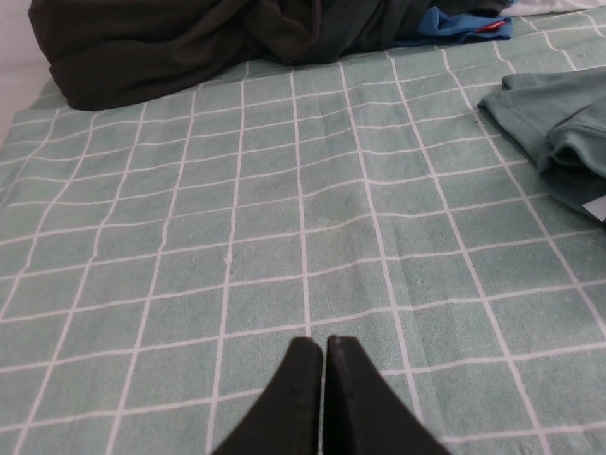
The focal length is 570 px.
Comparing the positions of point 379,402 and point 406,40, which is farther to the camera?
point 406,40

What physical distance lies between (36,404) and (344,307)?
167 millimetres

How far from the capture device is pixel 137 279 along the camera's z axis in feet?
1.182

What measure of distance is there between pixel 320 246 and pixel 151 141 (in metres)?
0.227

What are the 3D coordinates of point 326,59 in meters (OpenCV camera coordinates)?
(0.023, -0.168, 0.570)

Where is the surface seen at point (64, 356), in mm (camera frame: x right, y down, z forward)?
(-132, 72, 319)

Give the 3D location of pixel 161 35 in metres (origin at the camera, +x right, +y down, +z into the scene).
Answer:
(-0.137, -0.187, 0.562)

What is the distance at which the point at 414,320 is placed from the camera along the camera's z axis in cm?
29.4

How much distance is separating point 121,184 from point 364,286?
0.236m

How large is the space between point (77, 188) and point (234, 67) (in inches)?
8.95

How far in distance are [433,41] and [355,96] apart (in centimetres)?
12.2

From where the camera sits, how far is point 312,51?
562 millimetres

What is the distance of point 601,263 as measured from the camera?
302 millimetres

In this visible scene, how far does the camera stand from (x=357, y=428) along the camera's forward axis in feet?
0.263

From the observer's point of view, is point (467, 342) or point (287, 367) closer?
point (287, 367)

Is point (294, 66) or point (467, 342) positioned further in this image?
point (294, 66)

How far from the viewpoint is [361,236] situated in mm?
352

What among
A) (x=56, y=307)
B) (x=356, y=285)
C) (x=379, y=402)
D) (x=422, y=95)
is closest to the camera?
(x=379, y=402)

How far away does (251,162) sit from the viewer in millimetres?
451

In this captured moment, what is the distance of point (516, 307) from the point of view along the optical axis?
290 mm

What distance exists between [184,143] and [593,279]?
0.338 metres

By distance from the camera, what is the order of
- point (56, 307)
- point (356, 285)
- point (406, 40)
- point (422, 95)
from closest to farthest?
1. point (356, 285)
2. point (56, 307)
3. point (422, 95)
4. point (406, 40)

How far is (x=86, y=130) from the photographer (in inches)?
21.32
